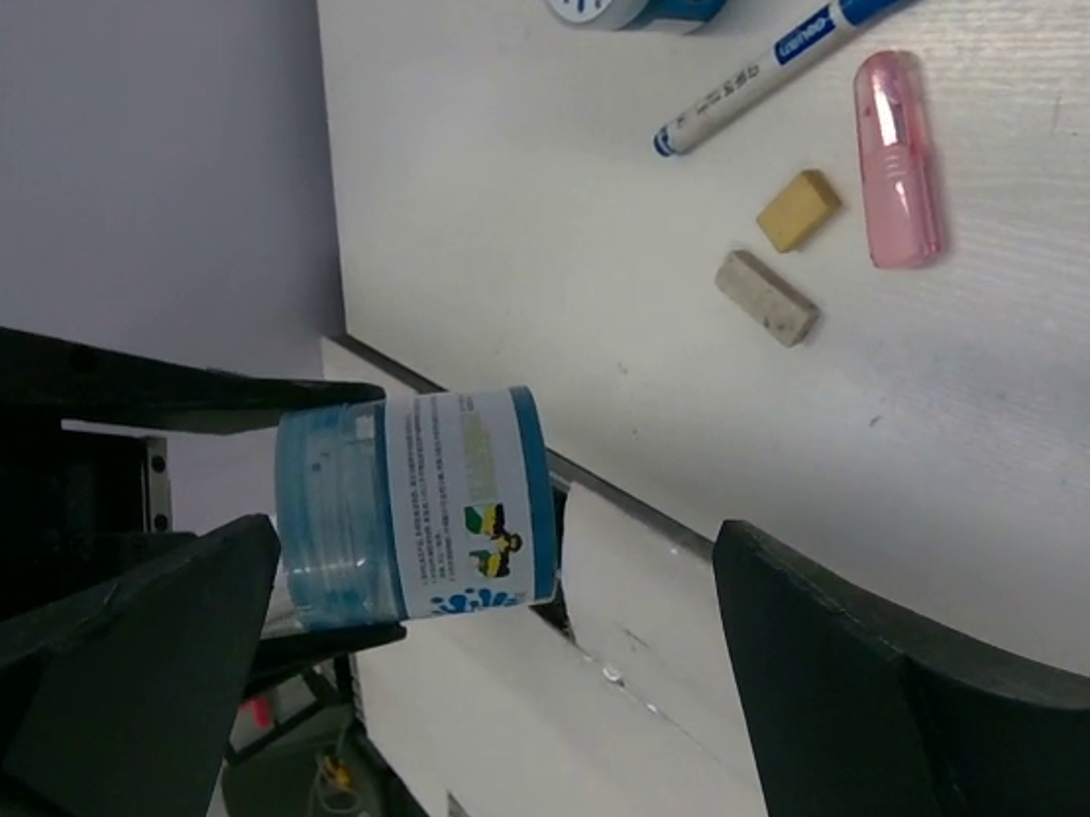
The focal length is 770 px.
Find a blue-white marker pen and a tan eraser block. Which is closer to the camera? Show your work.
Blue-white marker pen: pixel (825, 30), depth ≈ 31.1 cm
Tan eraser block: pixel (764, 295), depth ≈ 37.0 cm
Comparison: 31.1 < 37.0
Answer: blue-white marker pen
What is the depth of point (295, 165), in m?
0.741
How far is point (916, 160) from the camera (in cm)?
30.3
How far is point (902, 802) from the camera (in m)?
0.076
